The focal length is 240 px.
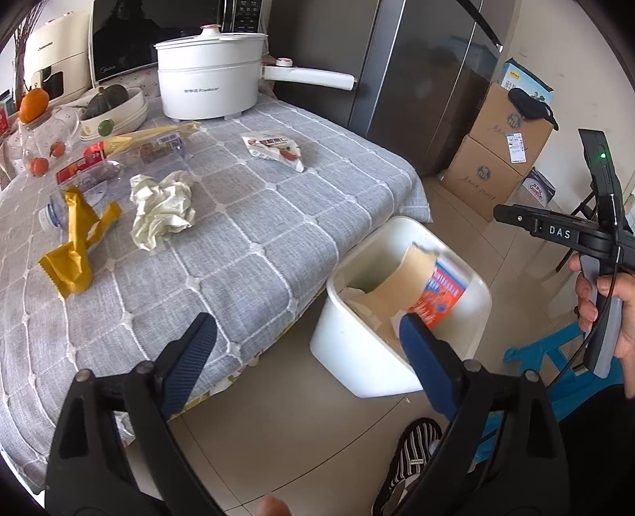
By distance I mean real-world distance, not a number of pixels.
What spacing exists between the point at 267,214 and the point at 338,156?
0.176 metres

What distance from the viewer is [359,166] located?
0.358m

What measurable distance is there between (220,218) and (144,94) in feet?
1.729

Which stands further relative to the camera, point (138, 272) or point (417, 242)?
point (417, 242)

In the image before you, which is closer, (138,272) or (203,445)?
(138,272)

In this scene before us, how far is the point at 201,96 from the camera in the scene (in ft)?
1.142

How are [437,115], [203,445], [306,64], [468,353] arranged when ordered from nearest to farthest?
[468,353], [203,445], [306,64], [437,115]

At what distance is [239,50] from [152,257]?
373 mm

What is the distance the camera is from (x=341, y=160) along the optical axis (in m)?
0.362

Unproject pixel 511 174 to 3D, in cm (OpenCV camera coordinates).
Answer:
(88.6, -32.6, 74.6)

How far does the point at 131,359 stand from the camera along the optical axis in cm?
14.4

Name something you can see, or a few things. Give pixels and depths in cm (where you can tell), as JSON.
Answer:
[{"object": "yellow wrapper", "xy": [76, 249]}, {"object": "crumpled white paper", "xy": [162, 209], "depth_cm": 20.5}, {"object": "flattened red-and-white carton", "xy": [438, 295]}, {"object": "counter", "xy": [253, 222], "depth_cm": 25.6}, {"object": "clear plastic bottle", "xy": [80, 179]}]

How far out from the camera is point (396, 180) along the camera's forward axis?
35.1 cm

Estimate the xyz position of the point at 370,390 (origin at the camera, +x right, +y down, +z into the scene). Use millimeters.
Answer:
(107, 239, 357)

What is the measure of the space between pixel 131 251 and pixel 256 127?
31.6cm

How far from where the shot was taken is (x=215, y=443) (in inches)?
12.70

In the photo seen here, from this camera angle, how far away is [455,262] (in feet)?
1.146

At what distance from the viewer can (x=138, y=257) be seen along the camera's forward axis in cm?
20.1
